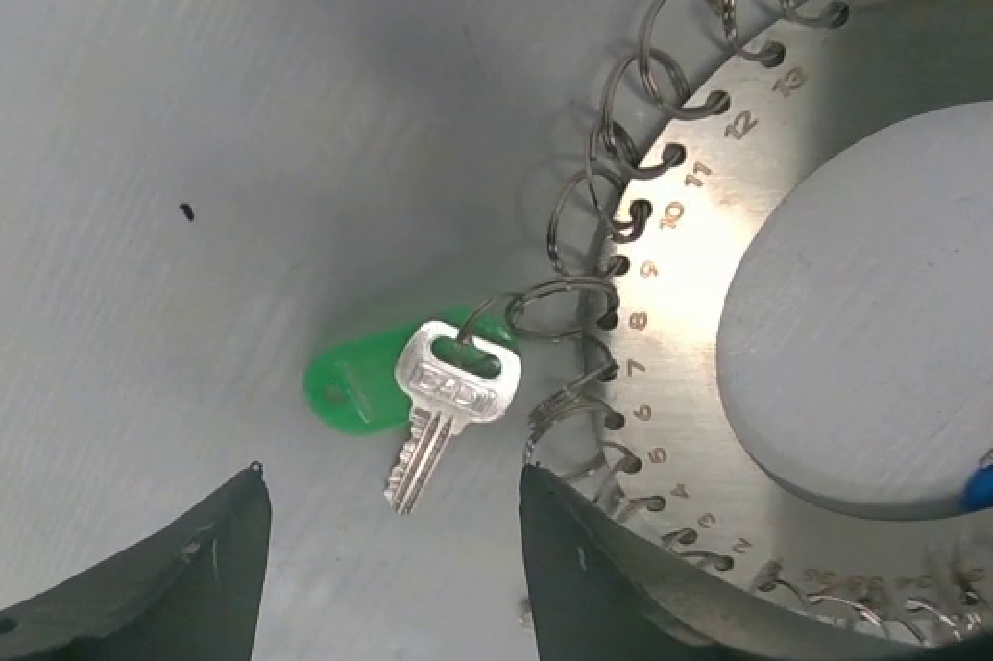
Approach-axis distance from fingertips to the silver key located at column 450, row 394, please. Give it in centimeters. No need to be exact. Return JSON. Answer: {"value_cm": 2}
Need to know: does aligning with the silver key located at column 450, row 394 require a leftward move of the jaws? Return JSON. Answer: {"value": false}
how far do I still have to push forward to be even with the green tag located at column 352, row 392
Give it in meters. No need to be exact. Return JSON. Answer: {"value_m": 0.02}
